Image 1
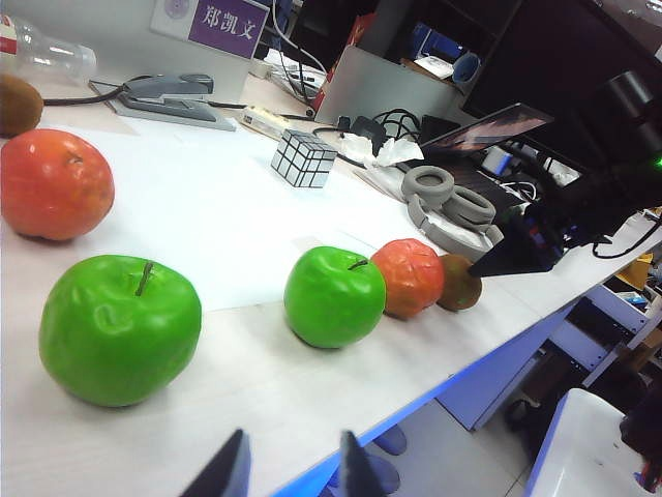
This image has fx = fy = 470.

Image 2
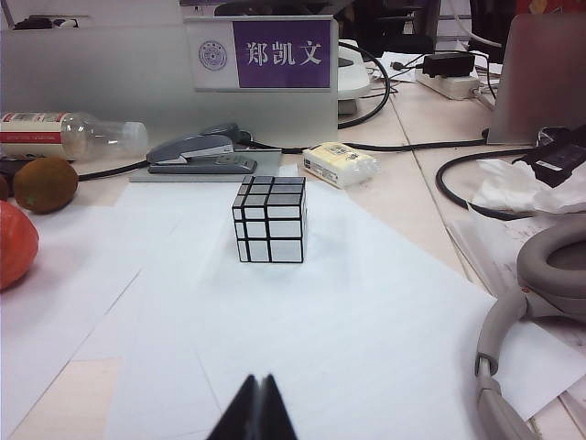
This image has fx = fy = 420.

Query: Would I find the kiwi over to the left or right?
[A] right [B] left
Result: [B] left
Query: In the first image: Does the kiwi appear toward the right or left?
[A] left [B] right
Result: [A] left
